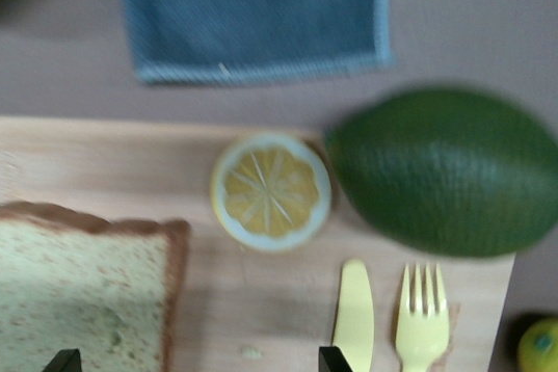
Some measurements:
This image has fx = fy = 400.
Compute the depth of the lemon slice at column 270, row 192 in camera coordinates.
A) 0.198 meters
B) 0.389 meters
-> A) 0.198 meters
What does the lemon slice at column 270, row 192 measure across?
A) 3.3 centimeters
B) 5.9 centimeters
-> B) 5.9 centimeters
